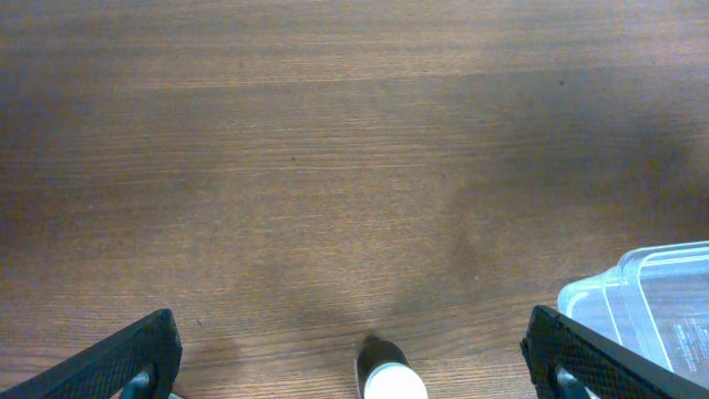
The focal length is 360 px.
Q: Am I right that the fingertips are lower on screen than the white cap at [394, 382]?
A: No.
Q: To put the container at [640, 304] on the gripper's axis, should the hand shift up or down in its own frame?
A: You'd move down.
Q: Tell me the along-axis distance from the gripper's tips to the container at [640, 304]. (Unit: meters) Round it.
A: Approximately 0.09m.
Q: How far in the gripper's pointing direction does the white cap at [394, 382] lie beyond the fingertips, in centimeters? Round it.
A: Approx. 5cm.
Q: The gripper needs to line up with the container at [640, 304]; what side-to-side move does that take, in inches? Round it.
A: Should be 7in right.
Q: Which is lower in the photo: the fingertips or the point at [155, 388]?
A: The point at [155, 388] is lower in the photo.
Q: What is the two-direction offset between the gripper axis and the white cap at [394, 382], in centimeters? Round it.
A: Shift 2cm right and 9cm down.
